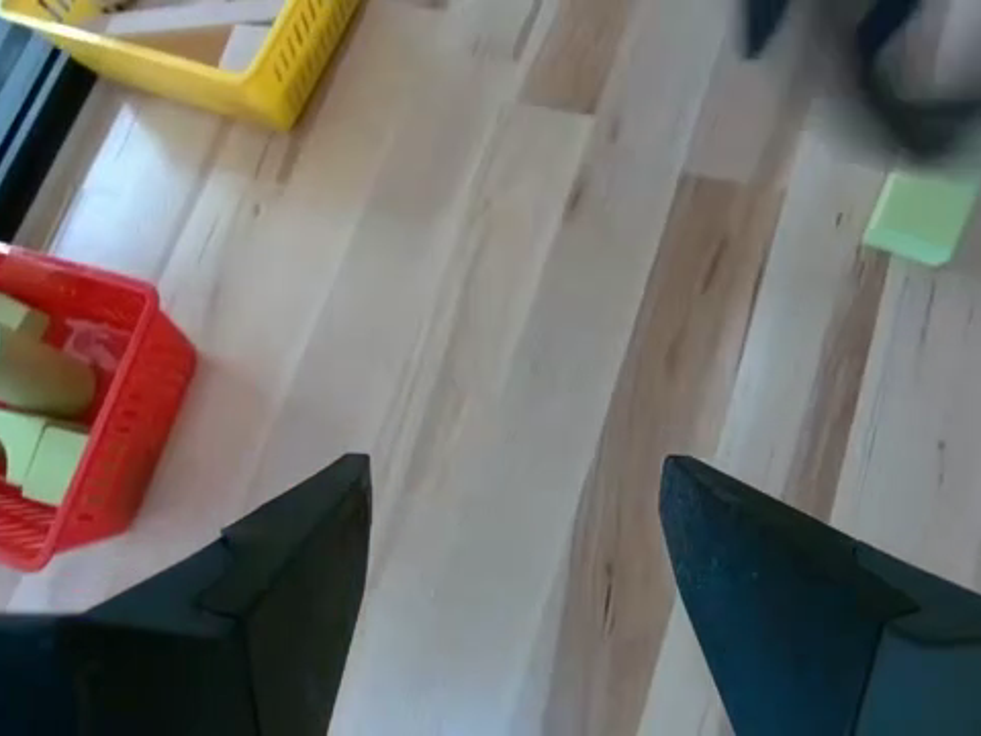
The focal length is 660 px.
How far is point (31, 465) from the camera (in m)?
0.27
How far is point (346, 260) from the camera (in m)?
0.31
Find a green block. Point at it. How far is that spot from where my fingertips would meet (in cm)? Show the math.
Where the fingertips would meet: pixel (530, 489), depth ≈ 11.0 cm
Green block: pixel (926, 215), depth ≈ 25.1 cm
Forward = object depth − fingertip depth = 25.1 − 11.0 = 14.1 cm
Right of the fingertips ≈ 16.5 cm
Down from the fingertips ≈ -8.0 cm
Straight-line distance = √(forward² + right² + down²) = √(14.1² + 16.5² + (-8.0)²) = 23.1 cm
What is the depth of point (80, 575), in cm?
29.4
